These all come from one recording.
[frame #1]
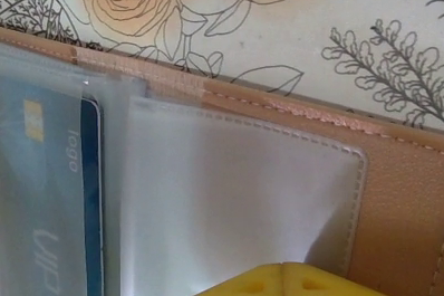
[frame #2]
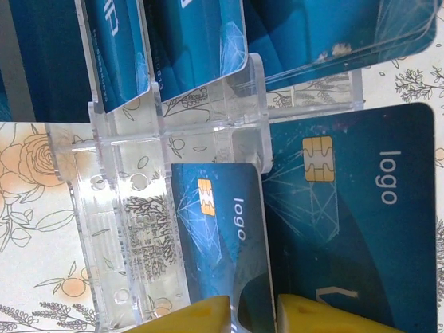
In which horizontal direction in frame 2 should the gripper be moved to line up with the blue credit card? right
